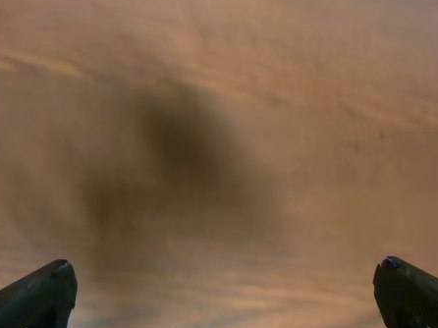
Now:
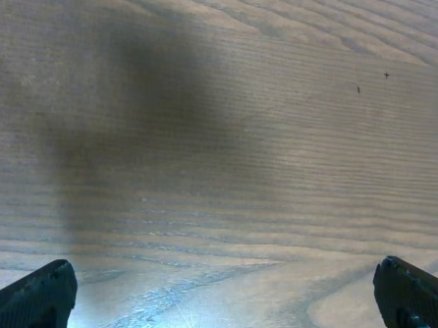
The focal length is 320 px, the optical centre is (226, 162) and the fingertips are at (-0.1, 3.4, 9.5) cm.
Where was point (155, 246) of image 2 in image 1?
[179, 287]
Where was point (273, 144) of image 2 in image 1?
[281, 197]
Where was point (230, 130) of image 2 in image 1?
[242, 185]
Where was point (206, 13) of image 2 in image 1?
[221, 89]
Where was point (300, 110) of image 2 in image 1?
[304, 168]
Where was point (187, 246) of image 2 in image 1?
[207, 287]
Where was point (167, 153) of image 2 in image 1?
[189, 205]
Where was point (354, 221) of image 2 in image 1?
[360, 267]
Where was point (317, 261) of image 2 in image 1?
[328, 305]
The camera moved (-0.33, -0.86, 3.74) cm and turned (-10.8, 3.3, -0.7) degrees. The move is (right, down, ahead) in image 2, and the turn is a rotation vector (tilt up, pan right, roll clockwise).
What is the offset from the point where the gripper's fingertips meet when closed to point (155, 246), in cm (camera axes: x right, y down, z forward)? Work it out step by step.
In image 1: (179, 287)
Lens distortion: small
With the camera's turn undone = (179, 287) rotated by (10.8, -3.3, 0.7) degrees = (162, 222)
Shift in y = 222 − 246 = -24 px
Pixels from centre = 222 − 162 = 60 px
Depth = (focal length × move down − pixels from centre × move ahead) / shift = (320 × (-0.86) − 60 × 3.74) / (-24) = (-275.2 − 224.4) / (-24) = -499.6 / (-24) = 20.8 cm
Right of the camera = (x − centre x) × depth / focal length = (155 − 226) × 20.8 / 320 = -4.6 cm
Down from the camera = (y − centre y) × depth / focal length = (246 − 162) × 20.8 / 320 = 5.5 cm
Offset = (right, down, depth) − fingertips = (-4.6, 5.5, 20.8) − (-0.1, 3.4, 9.5) = (-4.5, 2.1, 11.3) cm
Between the fingers? no
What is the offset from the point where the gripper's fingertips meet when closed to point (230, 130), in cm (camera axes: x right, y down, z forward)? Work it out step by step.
In image 1: (242, 185)
Lens distortion: small
With the camera's turn undone = (242, 185) rotated by (10.8, -3.3, 0.7) degrees = (224, 125)
Shift in x = 224 − 230 = -6 px, too small to triangulate
Depth by eye ≈ 23.9 cm
Right of the camera = (x − centre x) × depth / focal length = (230 − 226) × 23.9 / 320 = 0.3 cm
Down from the camera = (y − centre y) × depth / focal length = (130 − 162) × 23.9 / 320 = -2.4 cm
Offset = (right, down, depth) − fingertips = (0.3, -2.4, 23.9) − (-0.1, 3.4, 9.5) = (0.4, -5.8, 14.4) cm
Between the fingers? no
